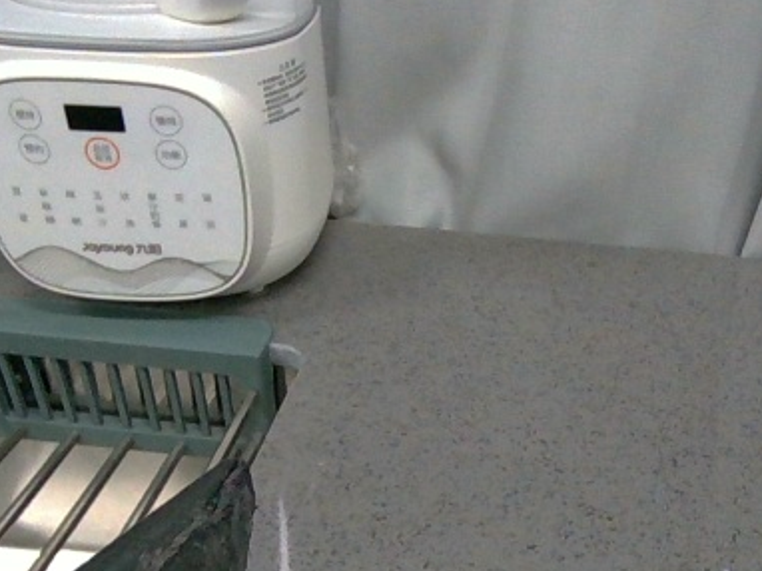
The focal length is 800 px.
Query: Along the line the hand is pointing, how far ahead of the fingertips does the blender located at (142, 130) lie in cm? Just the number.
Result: 35.8
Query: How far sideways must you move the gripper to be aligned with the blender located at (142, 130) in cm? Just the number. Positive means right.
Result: -20.8
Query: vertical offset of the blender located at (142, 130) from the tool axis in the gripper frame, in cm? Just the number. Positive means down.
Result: 5.0
